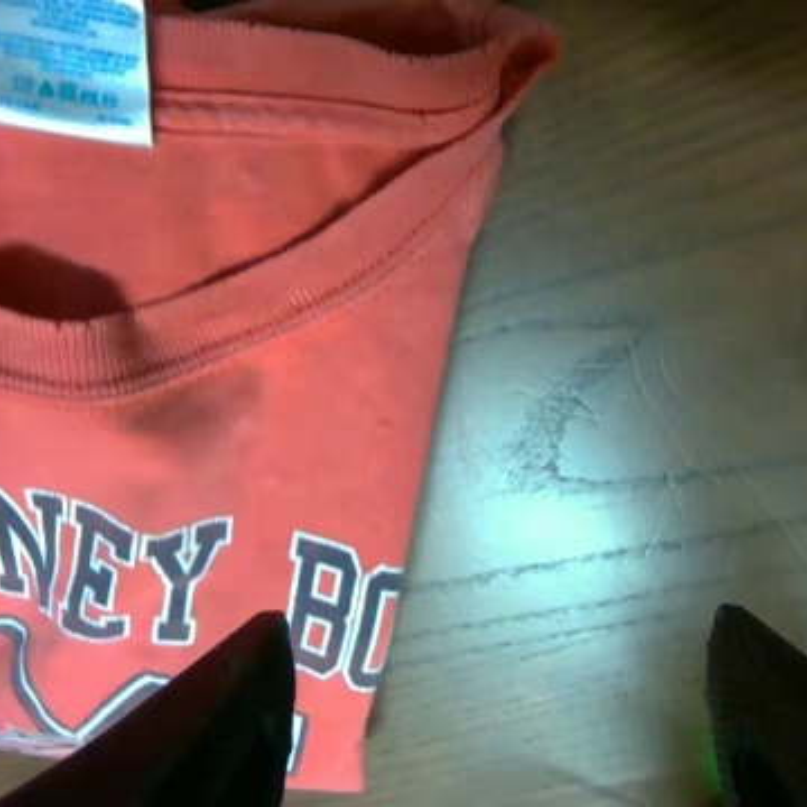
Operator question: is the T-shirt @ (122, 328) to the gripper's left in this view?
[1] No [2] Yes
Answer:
2
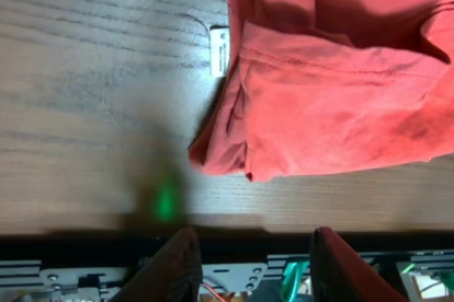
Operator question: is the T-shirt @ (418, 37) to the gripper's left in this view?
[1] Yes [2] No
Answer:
2
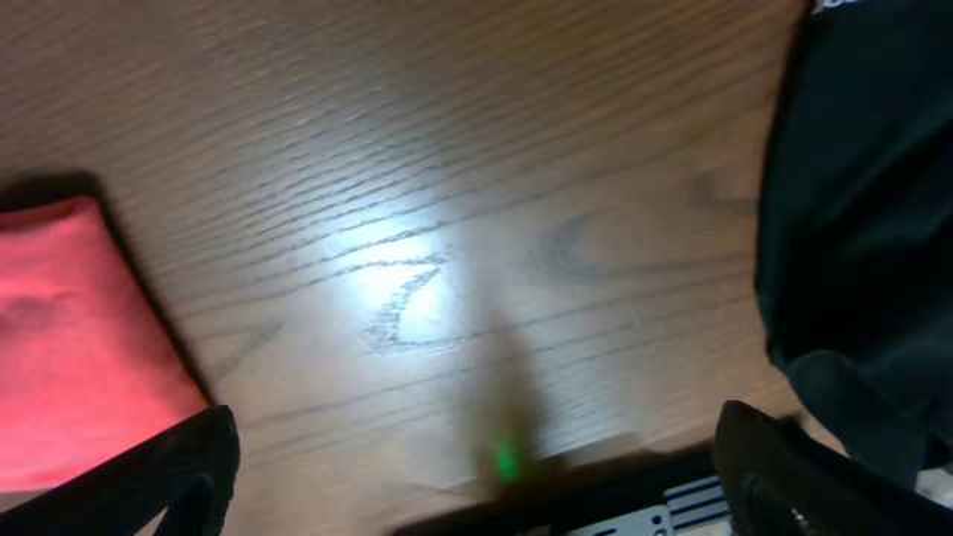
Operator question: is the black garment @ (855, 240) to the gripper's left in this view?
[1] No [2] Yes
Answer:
1
